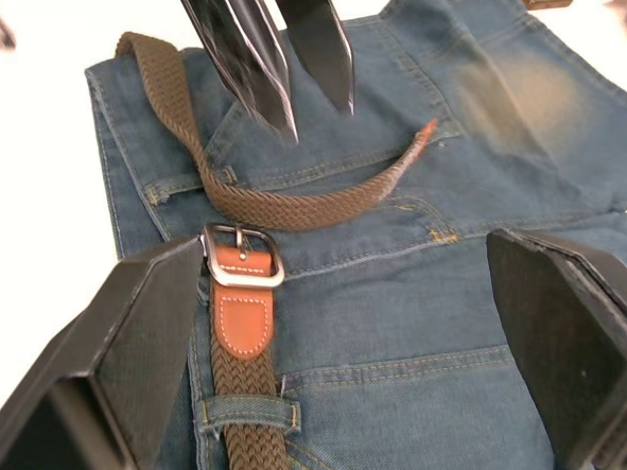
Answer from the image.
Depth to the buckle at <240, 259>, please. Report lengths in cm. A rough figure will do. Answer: approx. 22 cm
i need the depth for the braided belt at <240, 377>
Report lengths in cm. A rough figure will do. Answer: approx. 19 cm
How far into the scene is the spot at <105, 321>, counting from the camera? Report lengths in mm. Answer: approx. 64 mm
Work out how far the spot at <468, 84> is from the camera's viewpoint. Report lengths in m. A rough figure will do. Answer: approx. 0.35 m
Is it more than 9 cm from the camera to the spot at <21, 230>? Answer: yes
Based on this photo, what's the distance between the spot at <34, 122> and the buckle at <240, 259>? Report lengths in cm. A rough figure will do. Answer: approx. 17 cm
